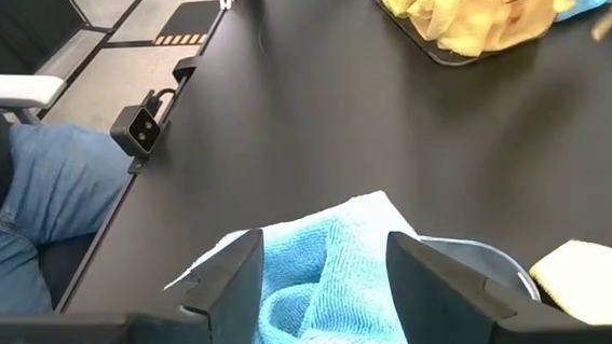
Query: On which side, left or right, of the fingers is the yellow towel at (x=587, y=273)?
Options: left | right
Result: right
Query: Would a 20 centimeters advance of the TCP along its approach vector fall short of the yellow cloth at (x=479, y=19)?
Options: No | Yes
Result: Yes
Query: remaining TCP advance to the yellow towel at (x=587, y=273)?
Options: 6.0 centimeters | 3.4 centimeters | 10.9 centimeters
Result: 10.9 centimeters
Query: hmm, the yellow cloth at (x=479, y=19)... left of my hand or right?
Options: right | left
Result: right
